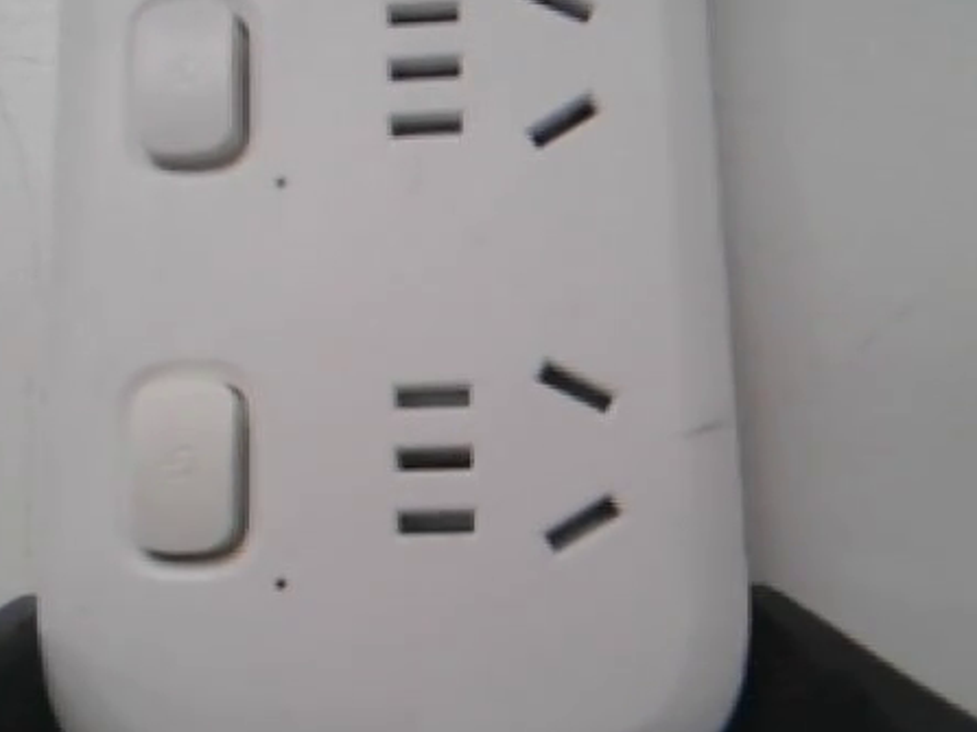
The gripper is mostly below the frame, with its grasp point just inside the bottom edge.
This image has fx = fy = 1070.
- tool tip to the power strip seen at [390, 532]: 0.034 m.
